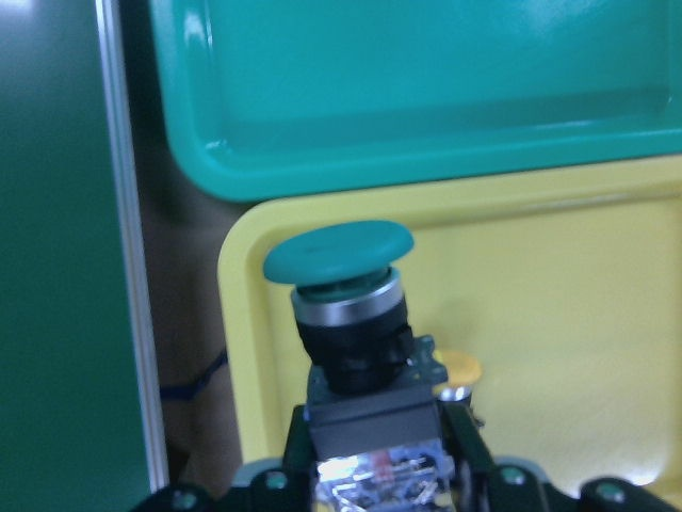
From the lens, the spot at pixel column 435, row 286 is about 0.31 m away.
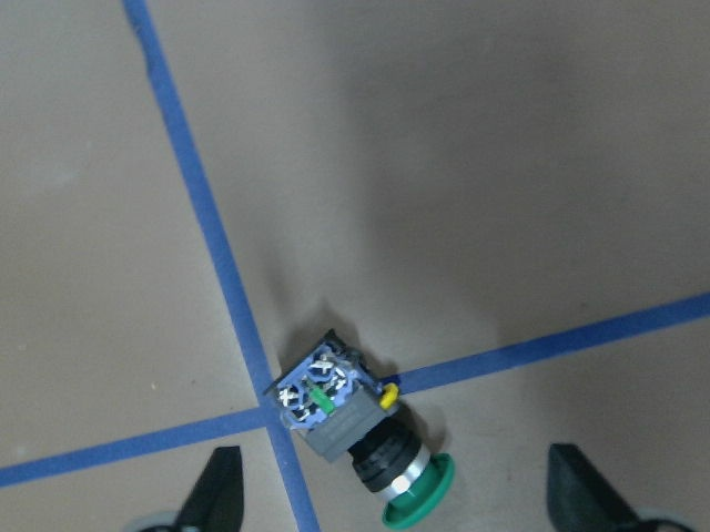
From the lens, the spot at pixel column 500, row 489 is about 0.23 m away.
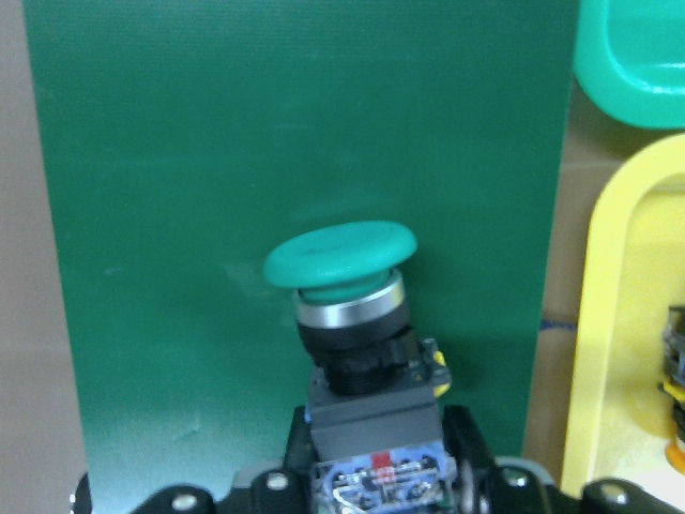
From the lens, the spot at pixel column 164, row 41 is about 0.13 m away.
